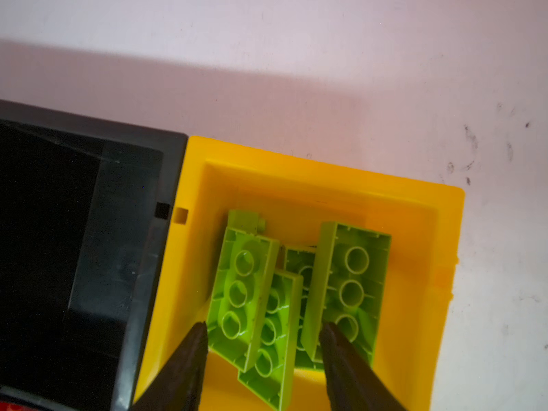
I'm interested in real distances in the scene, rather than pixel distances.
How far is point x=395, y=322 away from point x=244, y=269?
3.0 inches.
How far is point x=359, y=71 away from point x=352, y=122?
1.6 inches.
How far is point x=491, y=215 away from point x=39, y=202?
12.6 inches.
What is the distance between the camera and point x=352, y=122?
7.1 inches.
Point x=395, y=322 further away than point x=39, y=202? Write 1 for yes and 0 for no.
0
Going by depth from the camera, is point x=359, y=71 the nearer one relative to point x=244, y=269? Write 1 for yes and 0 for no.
0
